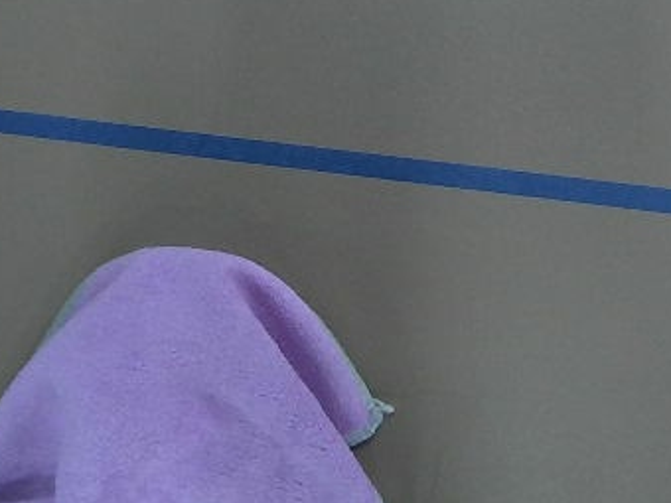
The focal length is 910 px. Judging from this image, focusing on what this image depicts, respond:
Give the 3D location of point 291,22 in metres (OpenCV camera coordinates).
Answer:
(-0.019, -0.096, 0.380)

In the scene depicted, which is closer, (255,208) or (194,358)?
(194,358)

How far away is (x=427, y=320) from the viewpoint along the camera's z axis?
0.380 m

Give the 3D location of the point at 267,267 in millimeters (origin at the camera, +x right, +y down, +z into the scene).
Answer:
(-28, 6, 387)

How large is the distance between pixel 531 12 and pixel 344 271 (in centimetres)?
13.3

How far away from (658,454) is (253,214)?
0.193 metres

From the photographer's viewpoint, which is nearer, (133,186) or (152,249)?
(152,249)

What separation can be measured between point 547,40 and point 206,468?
0.220 meters

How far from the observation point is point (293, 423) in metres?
0.361

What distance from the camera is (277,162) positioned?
384mm

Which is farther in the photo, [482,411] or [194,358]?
[482,411]

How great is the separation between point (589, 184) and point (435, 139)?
66 mm

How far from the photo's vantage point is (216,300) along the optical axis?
35.3cm

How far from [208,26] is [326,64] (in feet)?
0.175

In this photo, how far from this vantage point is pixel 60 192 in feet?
1.301

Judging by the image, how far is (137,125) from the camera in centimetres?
39.1

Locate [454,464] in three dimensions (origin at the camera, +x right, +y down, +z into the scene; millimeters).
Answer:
(49, 87, 382)

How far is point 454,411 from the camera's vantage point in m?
0.381

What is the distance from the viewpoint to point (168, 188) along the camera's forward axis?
0.390 meters

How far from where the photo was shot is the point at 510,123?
0.371 m

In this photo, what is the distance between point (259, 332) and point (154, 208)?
77 mm
